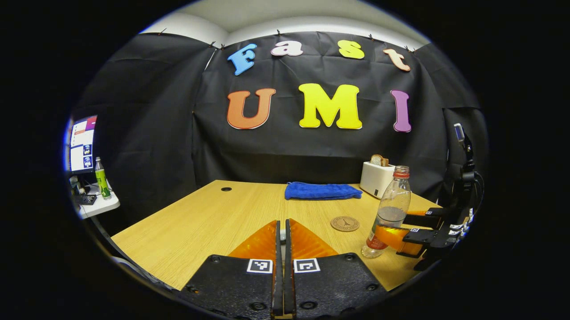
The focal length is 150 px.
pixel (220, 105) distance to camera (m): 0.758
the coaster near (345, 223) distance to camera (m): 0.351
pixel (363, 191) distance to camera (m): 0.607
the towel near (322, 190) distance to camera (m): 0.585
